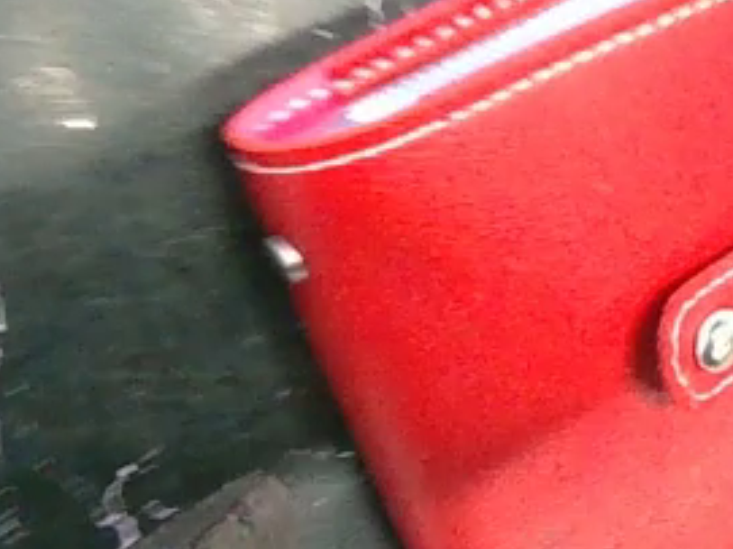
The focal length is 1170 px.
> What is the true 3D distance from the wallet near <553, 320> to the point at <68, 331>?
Just about 6.0 centimetres.
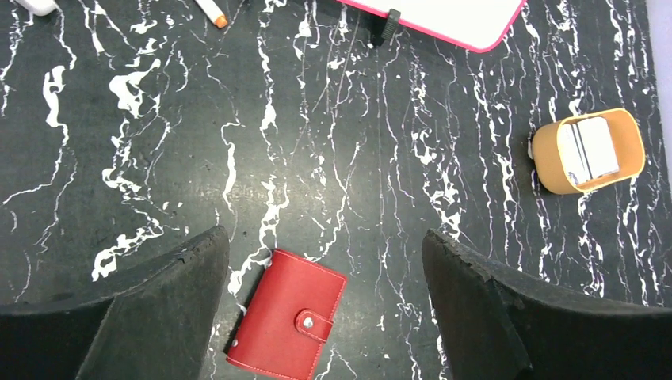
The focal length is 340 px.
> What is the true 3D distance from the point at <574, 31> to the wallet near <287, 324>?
Just about 63.0 centimetres.
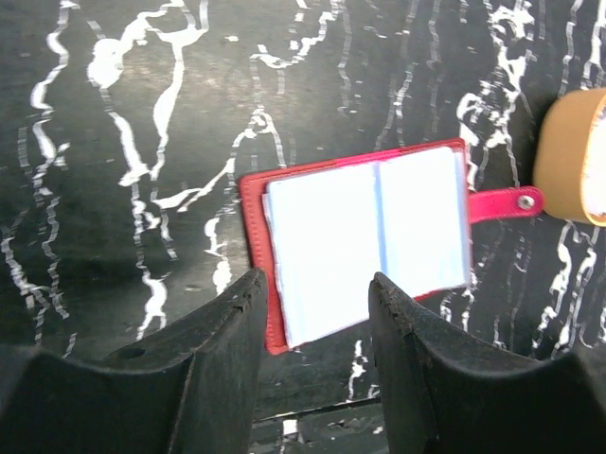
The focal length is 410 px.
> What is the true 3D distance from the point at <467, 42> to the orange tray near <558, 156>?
Just about 10.7 centimetres.
